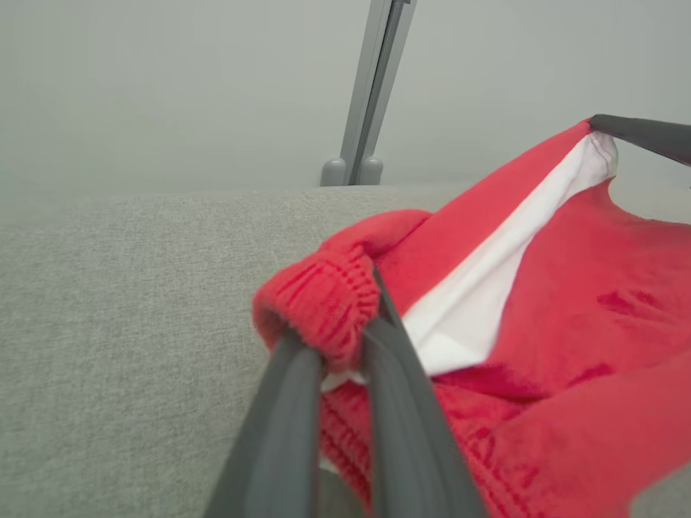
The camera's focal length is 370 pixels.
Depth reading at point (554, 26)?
53.4 cm
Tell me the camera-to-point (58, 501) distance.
11.2 cm
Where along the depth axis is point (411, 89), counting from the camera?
54.2 cm
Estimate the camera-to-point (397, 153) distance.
61.8 cm
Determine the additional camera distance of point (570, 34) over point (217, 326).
38.2 cm
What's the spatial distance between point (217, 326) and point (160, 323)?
2.5 cm
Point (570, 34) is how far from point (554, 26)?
4.0 cm
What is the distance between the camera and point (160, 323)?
16.6 cm
